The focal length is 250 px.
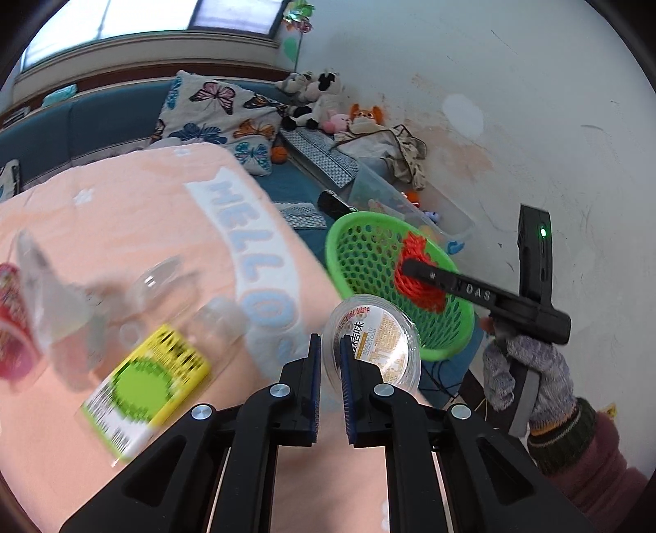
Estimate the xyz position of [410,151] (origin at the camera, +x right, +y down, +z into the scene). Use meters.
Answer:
(0.326, -0.502, 0.866)

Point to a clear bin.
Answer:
(410, 205)

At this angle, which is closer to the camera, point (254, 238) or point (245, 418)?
point (245, 418)

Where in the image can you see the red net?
(419, 297)

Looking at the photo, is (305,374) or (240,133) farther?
(240,133)

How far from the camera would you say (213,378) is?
0.18 metres

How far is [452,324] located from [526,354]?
0.754 ft

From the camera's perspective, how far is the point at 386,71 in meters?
0.86

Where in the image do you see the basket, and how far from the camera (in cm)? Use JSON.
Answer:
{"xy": [361, 254], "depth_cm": 48.2}

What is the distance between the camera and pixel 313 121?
105.0 centimetres

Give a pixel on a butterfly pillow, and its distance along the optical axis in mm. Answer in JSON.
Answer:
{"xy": [222, 119], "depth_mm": 863}

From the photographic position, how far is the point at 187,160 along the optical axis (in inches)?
14.73

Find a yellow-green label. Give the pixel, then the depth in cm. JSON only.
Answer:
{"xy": [152, 381], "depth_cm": 12.6}

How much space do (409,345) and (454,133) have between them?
993 millimetres

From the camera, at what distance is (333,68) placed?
1.04 meters

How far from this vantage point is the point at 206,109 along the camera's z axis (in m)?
0.80

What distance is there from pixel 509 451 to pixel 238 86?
1.32 meters

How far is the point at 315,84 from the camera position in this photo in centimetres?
99.1

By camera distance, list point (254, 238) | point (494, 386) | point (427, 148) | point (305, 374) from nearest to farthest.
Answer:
1. point (305, 374)
2. point (494, 386)
3. point (254, 238)
4. point (427, 148)

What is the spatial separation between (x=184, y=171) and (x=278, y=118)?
36.81 inches

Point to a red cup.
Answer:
(12, 324)

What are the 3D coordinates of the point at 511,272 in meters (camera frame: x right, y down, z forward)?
(0.694, -0.022, 0.771)

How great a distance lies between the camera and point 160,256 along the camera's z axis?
23.6cm
